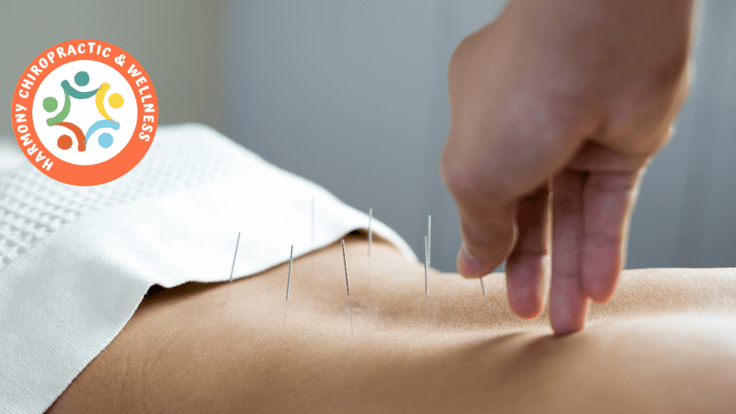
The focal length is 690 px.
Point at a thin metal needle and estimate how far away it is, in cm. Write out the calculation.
Location: (348, 286)
Endpoints: (343, 239), (353, 333)
Size in the image = sqrt((353 - 343)^2 + (333 - 239)^2) = 95 px
Actual size ≈ 4.0 cm
Depth = focal length * actual size / size in the image = 690 * 4.0 / 95 = 29.1 cm
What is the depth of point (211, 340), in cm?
26.4
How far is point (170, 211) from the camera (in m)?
0.339
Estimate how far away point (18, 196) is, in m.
0.336
